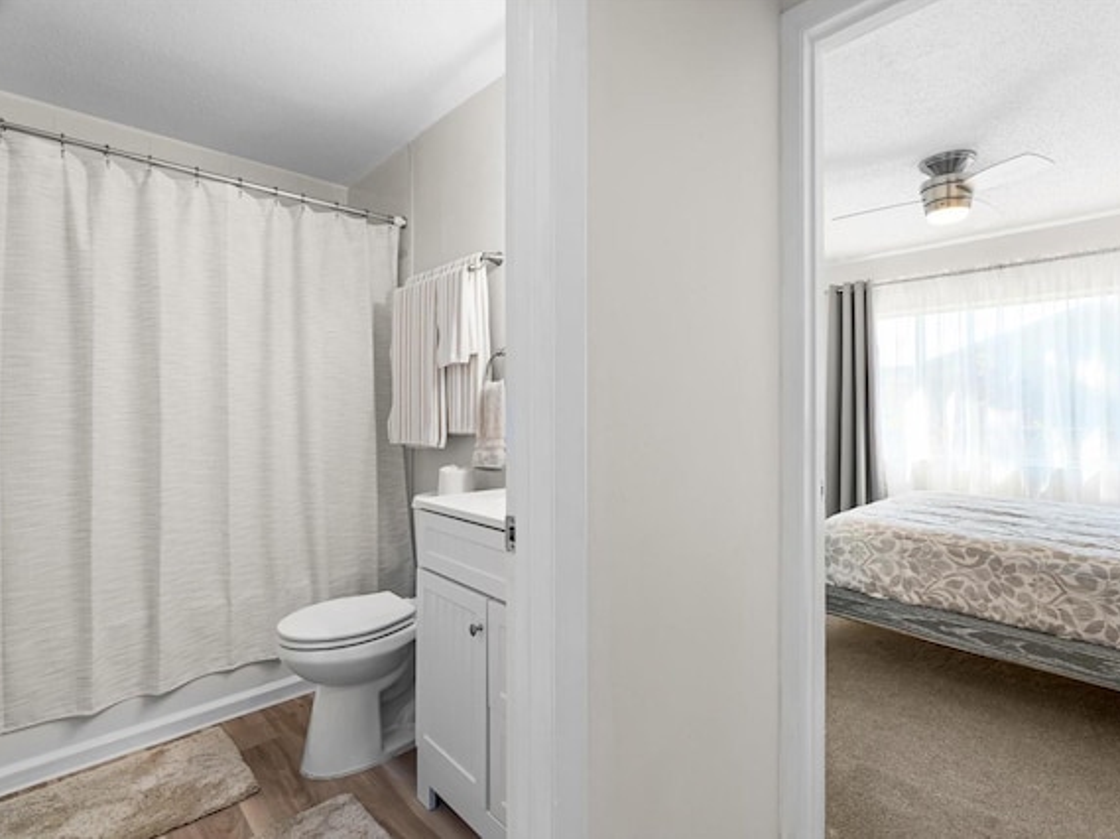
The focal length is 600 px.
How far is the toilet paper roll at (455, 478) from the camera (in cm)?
214.5
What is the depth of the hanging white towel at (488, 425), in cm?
204.5
